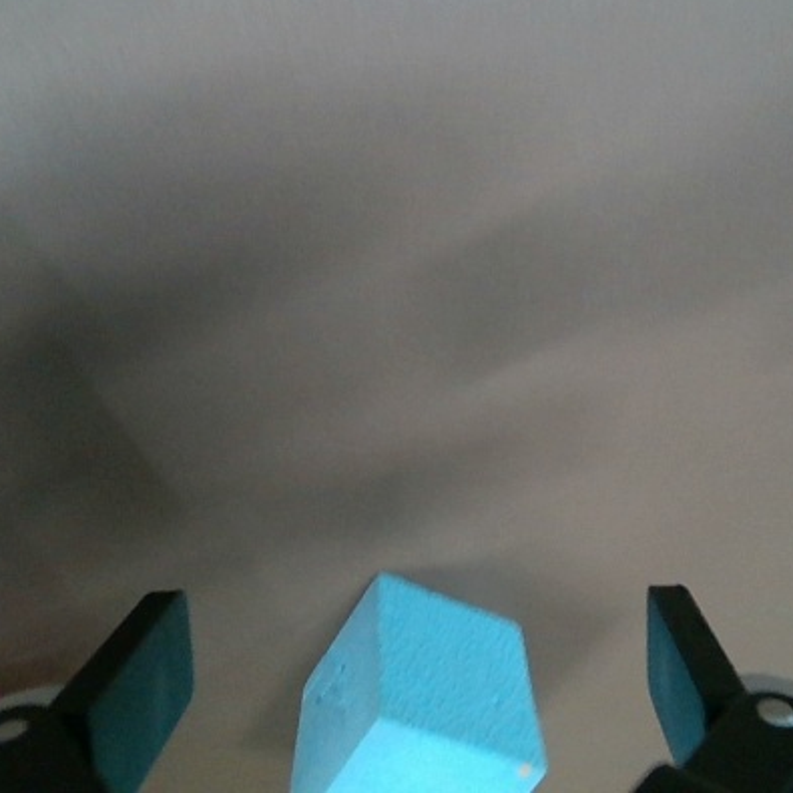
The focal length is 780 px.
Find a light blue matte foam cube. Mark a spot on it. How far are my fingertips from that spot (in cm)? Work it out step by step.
Where the fingertips would meet: at (421, 597), depth ≈ 16.4 cm
Light blue matte foam cube: at (416, 701), depth ≈ 22.6 cm
Ahead = object depth - fingertip depth = 22.6 - 16.4 = 6.2 cm
Right of the fingertips ≈ -0.6 cm
Down from the fingertips ≈ 5.4 cm
Straight-line distance = sqrt(ahead^2 + right^2 + down^2) = sqrt(6.2^2 + (-0.6)^2 + 5.4^2) = 8.2 cm
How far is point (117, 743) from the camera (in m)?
0.12
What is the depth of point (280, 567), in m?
0.26
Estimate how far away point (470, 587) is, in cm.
27.5
